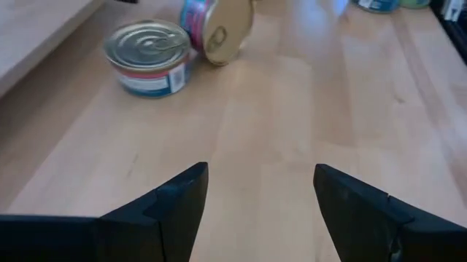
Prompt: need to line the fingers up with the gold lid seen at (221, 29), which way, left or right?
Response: Left

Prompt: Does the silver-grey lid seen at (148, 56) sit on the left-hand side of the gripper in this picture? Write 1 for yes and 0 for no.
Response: 1

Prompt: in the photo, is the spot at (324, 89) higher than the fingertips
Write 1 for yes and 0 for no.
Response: 1

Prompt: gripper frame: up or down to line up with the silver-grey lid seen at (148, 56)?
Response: Up

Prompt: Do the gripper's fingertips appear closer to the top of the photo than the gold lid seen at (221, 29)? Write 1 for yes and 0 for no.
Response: 0

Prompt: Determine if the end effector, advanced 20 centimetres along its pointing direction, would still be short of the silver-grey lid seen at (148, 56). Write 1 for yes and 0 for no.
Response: 0

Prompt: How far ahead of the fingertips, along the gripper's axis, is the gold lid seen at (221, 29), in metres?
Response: Roughly 0.181 metres

